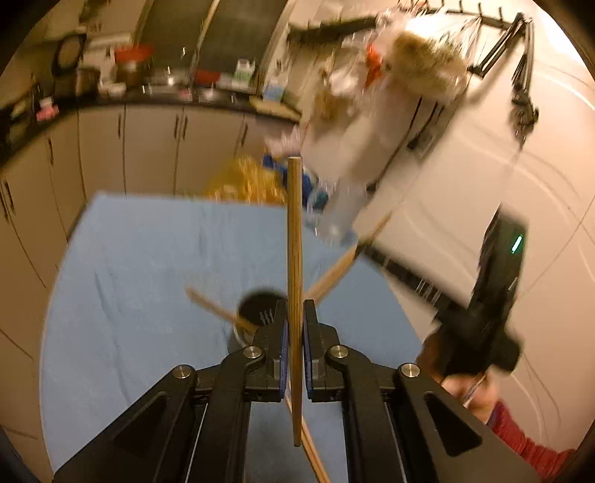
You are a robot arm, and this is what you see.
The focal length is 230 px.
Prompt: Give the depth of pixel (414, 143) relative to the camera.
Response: about 55.8 cm

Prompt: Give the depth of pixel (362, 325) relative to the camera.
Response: about 41.8 cm

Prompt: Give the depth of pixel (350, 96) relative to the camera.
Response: about 74.1 cm

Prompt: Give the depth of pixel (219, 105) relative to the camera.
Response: about 105.0 cm

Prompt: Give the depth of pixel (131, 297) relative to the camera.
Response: about 28.4 cm

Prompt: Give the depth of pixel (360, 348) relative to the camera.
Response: about 37.6 cm

